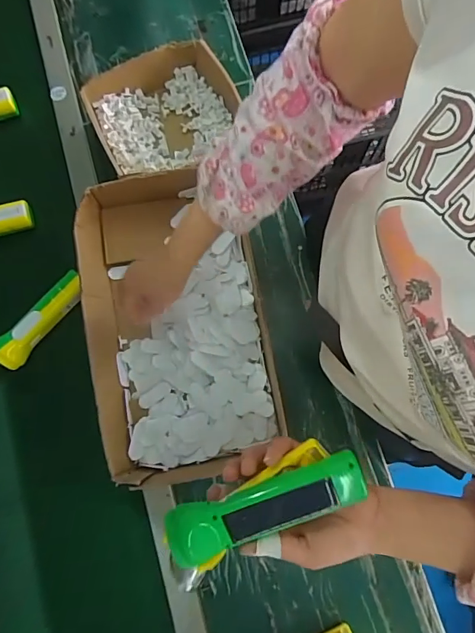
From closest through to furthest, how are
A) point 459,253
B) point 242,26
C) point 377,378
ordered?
point 459,253 < point 377,378 < point 242,26

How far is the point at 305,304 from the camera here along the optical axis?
633 millimetres

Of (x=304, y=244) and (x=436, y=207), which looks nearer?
(x=436, y=207)

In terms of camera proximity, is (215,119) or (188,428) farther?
(215,119)

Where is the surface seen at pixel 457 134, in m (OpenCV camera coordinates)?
(0.100, -0.083, 0.190)

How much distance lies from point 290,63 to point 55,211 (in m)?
0.656

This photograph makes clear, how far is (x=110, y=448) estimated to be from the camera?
0.537 m

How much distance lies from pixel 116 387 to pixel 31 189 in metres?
0.484

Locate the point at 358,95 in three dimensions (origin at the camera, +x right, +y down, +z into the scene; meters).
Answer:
(0.104, -0.190, 0.359)

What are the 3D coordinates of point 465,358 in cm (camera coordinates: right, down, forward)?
(11.5, 2.1, 21.0)

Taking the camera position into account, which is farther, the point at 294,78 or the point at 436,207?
the point at 294,78

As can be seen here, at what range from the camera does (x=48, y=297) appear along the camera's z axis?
0.604m

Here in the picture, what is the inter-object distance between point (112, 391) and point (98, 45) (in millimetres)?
606

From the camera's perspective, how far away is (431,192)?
20.5cm

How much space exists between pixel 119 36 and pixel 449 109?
0.732 metres

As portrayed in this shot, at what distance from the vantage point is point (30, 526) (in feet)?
2.220

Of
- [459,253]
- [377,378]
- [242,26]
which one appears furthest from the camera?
[242,26]

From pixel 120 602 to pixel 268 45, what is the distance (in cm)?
151.5

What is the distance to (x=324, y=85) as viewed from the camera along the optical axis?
1.123 ft

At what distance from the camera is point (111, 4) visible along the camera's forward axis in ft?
2.437

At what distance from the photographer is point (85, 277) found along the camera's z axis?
603 millimetres

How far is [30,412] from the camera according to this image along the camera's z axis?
0.808 metres

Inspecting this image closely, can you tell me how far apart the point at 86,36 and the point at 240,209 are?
1.835ft
